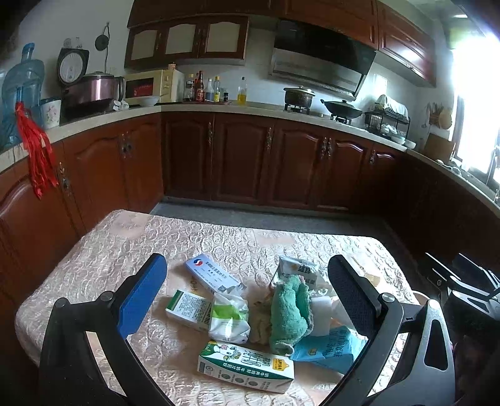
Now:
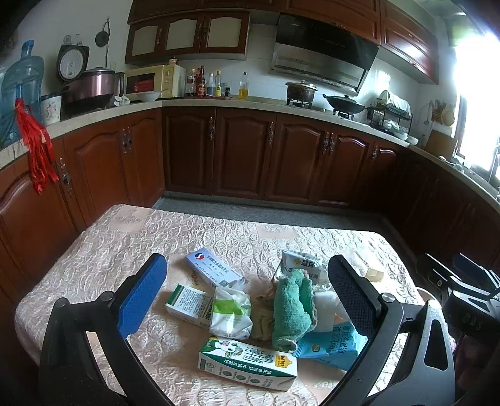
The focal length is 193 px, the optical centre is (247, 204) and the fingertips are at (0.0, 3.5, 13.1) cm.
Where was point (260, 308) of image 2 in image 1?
[257, 313]
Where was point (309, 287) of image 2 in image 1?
[306, 292]
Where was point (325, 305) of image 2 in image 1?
[321, 310]
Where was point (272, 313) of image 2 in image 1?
[269, 317]
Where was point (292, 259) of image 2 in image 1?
[289, 265]
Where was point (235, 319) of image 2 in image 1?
[233, 324]
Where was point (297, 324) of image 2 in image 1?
[293, 328]
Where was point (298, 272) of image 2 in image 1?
[295, 278]
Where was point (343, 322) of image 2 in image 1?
[339, 326]
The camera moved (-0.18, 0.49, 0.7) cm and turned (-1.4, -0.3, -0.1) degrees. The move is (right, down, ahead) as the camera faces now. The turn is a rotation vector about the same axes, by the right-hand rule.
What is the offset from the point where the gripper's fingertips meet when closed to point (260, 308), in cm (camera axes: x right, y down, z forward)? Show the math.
Same point in image 1: (257, 313)
Lens distortion: too large to triangulate
Depth by eye ≈ 26.6 cm
Right of the camera ≈ 1.9 cm
Down from the camera ≈ 16.1 cm
Offset = (right, down, depth) - fingertips = (1.9, 16.1, 26.6) - (0.0, 3.5, 13.1) = (1.9, 12.6, 13.5) cm
Would the fingertips close on that exact spot? no
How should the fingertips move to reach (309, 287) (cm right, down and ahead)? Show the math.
Same point in image 1: (306, 292)
Lens distortion: too large to triangulate
Depth by eye ≈ 26.1 cm
Right of the camera ≈ 9.4 cm
Down from the camera ≈ 12.5 cm
Offset = (right, down, depth) - fingertips = (9.4, 12.5, 26.1) - (0.0, 3.5, 13.1) = (9.4, 9.0, 13.0) cm
Would the fingertips close on that exact spot? no
